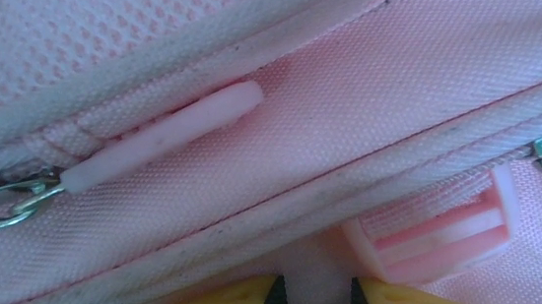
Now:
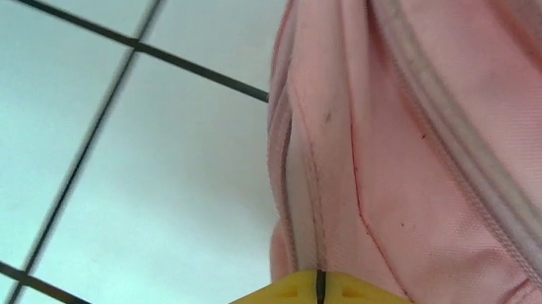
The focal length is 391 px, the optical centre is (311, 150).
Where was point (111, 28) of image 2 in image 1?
out of view
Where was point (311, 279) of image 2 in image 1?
on the gripper
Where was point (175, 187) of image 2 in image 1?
out of view
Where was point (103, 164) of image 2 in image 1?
out of view
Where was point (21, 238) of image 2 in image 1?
out of view
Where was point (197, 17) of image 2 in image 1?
out of view
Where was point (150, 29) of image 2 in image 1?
out of view
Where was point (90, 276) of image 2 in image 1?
out of view
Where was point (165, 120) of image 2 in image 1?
out of view
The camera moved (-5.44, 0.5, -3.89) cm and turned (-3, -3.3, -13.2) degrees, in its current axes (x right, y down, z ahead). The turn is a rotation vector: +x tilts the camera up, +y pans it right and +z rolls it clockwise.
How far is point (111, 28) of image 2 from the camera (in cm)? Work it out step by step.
Same point in image 1: out of view, so can't triangulate
Depth by eye ≈ 16.0 cm
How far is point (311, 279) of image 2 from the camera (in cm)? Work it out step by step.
Same point in image 1: it moves with the camera, so can't triangulate
Depth by eye ≈ 8.5 cm
